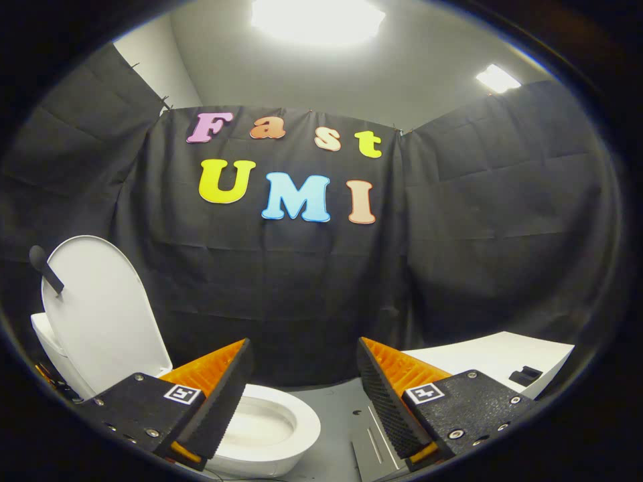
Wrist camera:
[INFO] the surface at column 477, row 255 depth value: 0.814m
[INFO] depth of the surface at column 333, row 175: 1.187m
[INFO] sensor-to-surface at column 149, row 137 distance: 0.910m
[INFO] the surface at column 320, row 289 z distance from camera: 1.033m
[INFO] the surface at column 406, row 179 depth: 1.256m
[INFO] line length the surface at column 149, row 137 to the surface at column 333, row 175: 1.230m
[INFO] the surface at column 362, row 238 distance from viewpoint: 1.141m
